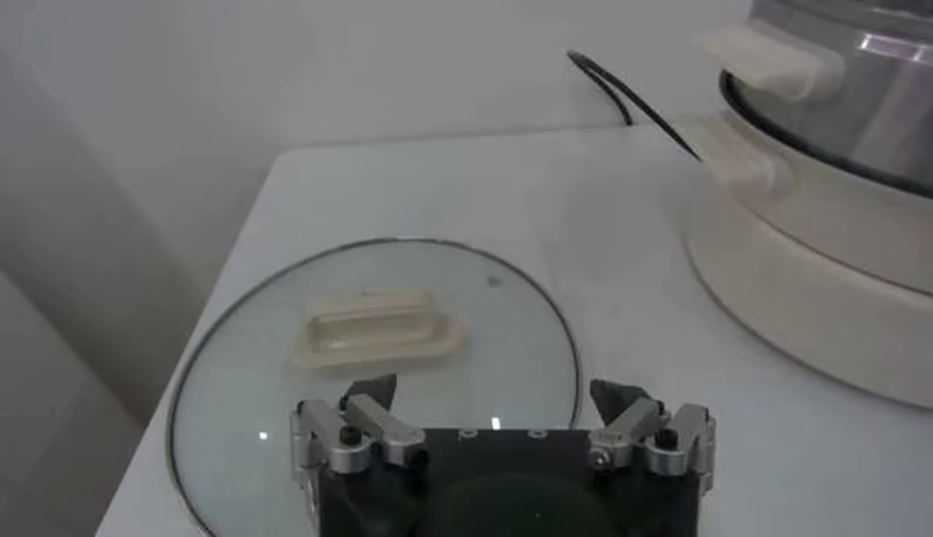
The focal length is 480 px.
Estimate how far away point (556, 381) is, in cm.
32.8
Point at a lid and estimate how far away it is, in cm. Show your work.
Location: (503, 384)
Edges: (168, 457), (545, 296)
Apparent span = sqrt((545 - 168)^2 + (457 - 296)^2) = 410 px
Real span ≈ 28.0 cm
Depth = focal length * real span / apparent span = 480 * 28.0 / 410 = 32.8 cm
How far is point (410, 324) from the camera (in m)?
0.312
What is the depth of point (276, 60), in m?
0.528
